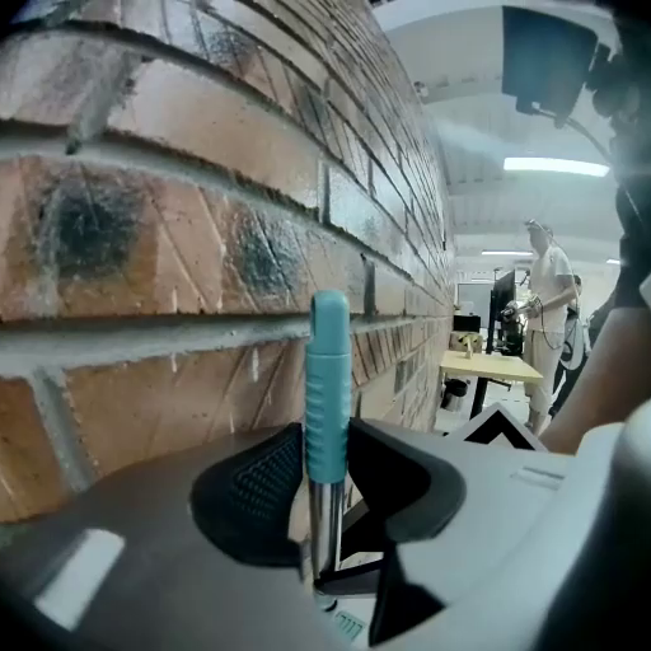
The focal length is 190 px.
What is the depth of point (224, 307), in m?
0.069
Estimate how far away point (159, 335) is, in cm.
5.1
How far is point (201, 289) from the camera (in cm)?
6.2
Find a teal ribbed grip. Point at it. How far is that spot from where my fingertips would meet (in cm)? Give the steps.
Where the fingertips would meet: at (336, 412), depth: about 11.0 cm
Teal ribbed grip: at (328, 365), depth: about 9.0 cm
Ahead = object depth - fingertip depth = 9.0 - 11.0 = -2.0 cm
Right of the fingertips: about -0.5 cm
Down from the fingertips: about -3.4 cm
Distance = sqrt(ahead^2 + right^2 + down^2) = sqrt((-2.0)^2 + (-0.5)^2 + (-3.4)^2) = 4.0 cm
